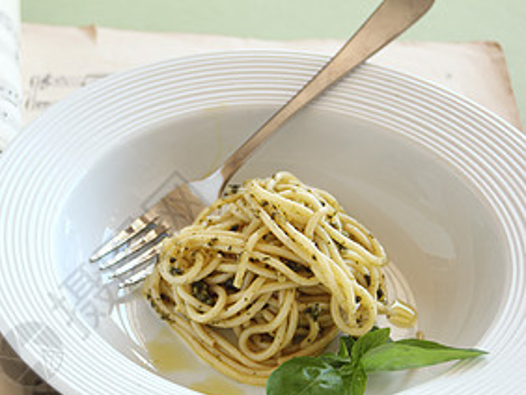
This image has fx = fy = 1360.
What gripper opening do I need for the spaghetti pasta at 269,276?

~104 millimetres

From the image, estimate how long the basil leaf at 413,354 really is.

~48 millimetres

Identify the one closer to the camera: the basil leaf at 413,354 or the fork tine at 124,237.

the basil leaf

